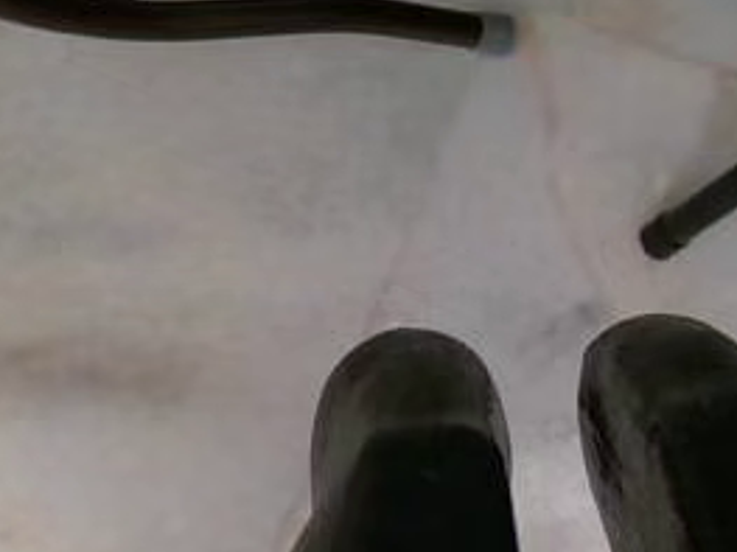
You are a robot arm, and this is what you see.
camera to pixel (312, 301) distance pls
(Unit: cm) Close to 69.0 cm.
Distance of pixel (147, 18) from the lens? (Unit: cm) Somewhere near 59.9 cm.
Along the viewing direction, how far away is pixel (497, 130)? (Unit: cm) The camera is 70.2 cm from pixel (497, 130).
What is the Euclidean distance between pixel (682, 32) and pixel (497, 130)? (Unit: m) Estimated: 0.130 m.
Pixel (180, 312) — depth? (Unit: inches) It's 27.6 in away.
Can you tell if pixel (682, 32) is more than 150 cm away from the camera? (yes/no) no
